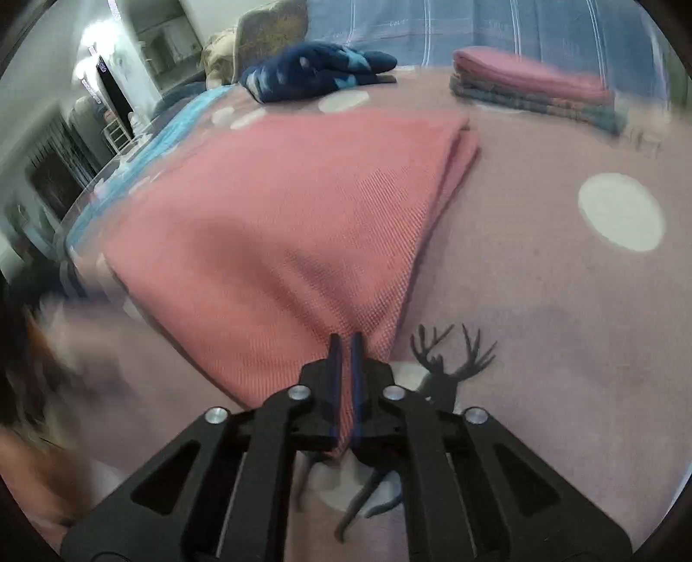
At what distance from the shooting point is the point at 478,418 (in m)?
0.063

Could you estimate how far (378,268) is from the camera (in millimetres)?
129

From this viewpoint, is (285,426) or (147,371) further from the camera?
(147,371)

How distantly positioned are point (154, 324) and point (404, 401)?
18.6cm

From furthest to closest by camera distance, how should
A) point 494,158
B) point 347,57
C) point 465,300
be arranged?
point 347,57 > point 494,158 > point 465,300

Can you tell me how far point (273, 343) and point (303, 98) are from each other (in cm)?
35.0

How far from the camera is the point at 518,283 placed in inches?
4.22

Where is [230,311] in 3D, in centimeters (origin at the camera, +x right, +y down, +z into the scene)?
(-6.5, 2.1, 13.8)

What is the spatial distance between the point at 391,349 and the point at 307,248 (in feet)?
0.228

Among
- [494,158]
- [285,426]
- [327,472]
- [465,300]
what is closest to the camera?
[285,426]

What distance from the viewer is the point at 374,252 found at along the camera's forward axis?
0.134 meters

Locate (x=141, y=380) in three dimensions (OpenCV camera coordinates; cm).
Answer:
(-14.3, 7.4, 13.3)

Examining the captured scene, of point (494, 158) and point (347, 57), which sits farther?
point (347, 57)

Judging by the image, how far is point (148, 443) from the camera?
105 mm

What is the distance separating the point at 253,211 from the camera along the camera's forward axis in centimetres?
17.6

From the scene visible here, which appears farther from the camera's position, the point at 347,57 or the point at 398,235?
the point at 347,57

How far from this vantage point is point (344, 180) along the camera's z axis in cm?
17.0

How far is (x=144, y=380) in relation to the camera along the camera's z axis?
0.133 m

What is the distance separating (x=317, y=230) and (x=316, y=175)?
5.7 centimetres

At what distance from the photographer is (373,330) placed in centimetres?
11.6

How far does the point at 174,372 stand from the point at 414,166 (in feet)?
0.667

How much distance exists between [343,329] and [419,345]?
3.5 centimetres

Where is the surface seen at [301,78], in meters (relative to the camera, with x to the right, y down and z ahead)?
(-0.062, -0.268, 0.288)

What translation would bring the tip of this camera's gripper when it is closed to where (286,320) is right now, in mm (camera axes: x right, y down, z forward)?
(-31, -13, 1)

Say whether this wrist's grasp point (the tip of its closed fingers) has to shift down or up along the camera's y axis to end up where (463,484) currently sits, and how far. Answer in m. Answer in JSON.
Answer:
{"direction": "down", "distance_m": 0.022}

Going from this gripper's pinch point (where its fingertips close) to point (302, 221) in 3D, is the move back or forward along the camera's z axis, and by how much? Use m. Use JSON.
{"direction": "forward", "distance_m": 0.027}

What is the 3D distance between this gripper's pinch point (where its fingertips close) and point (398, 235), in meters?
0.062
